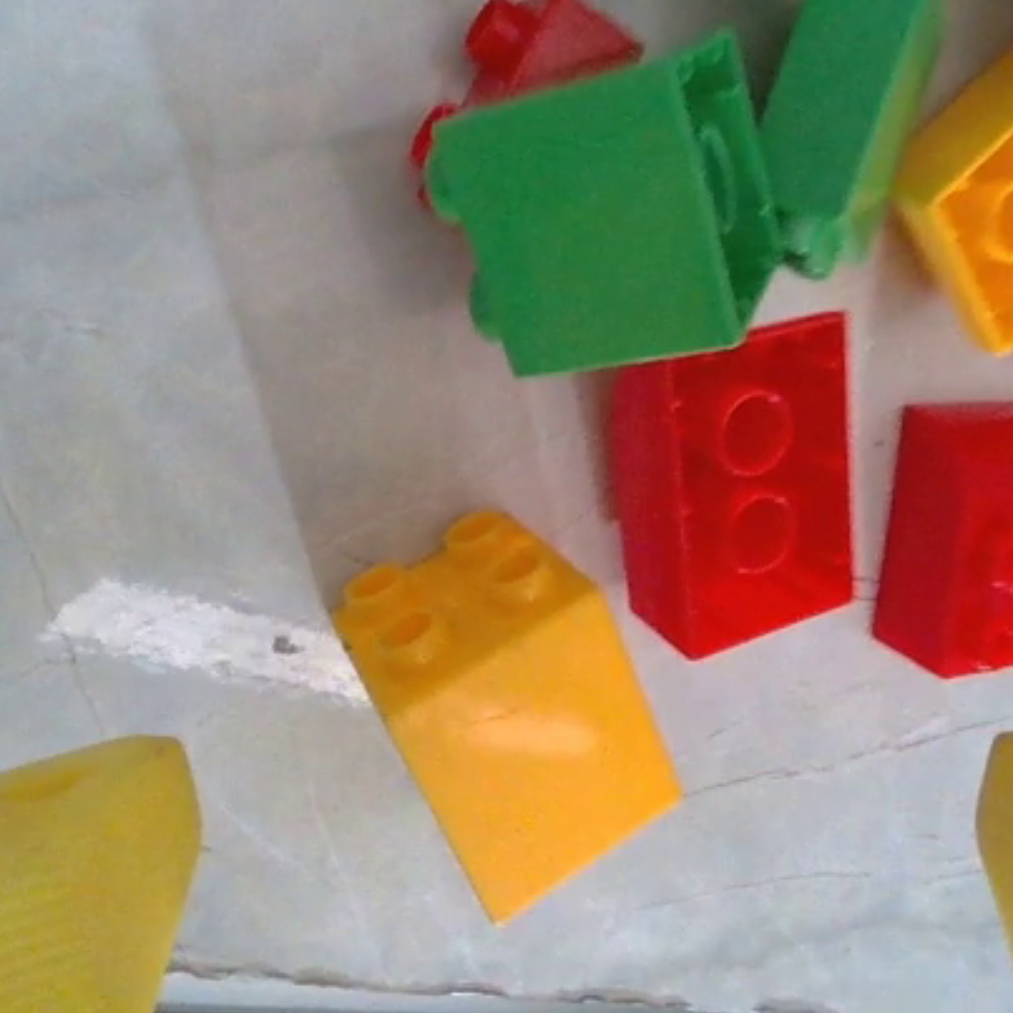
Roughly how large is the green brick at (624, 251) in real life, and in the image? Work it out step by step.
Actual size ≈ 3.1 cm
Endpoints: (572, 84), (657, 355)
Size in the image = √((657 − 572)² + (355 − 84)²) = 284 px
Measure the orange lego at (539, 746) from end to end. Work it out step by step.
Actual size ≈ 4.7 cm
Endpoints: (436, 553), (598, 854)
Size in the image = √((598 − 436)² + (854 − 553)²) = 342 px
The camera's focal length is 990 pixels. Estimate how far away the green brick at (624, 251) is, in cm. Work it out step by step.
Depth = focal length × actual size / size in the image = 990 × 3.1 / 284 = 10.8 cm
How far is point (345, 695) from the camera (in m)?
0.149
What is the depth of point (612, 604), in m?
0.166
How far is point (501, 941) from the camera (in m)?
0.172
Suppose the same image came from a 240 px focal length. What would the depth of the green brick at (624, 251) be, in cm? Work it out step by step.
Depth = focal length × actual size / size in the image = 240 × 3.1 / 284 = 2.6 cm
